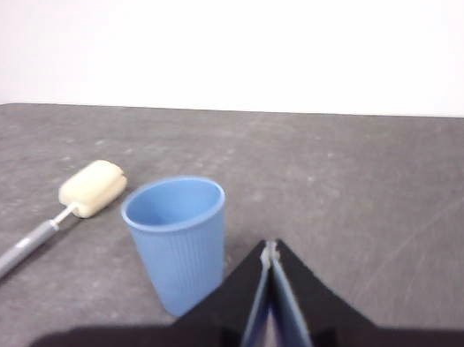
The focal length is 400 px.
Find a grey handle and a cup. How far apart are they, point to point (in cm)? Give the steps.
Grey handle: pixel (8, 261), depth ≈ 41.2 cm
Cup: pixel (180, 240), depth ≈ 30.2 cm
Gap in the image plane ≈ 20.6 cm
Depth gap = 41.2 - 30.2 = 11.0 cm
Straight-line distance = sqrt(gap in the image plane^2 + depth gap^2) = sqrt(20.6^2 + 11.0^2) = 23.4 cm
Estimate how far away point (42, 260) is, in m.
0.434
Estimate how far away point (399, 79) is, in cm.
73.9
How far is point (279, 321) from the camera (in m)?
0.104
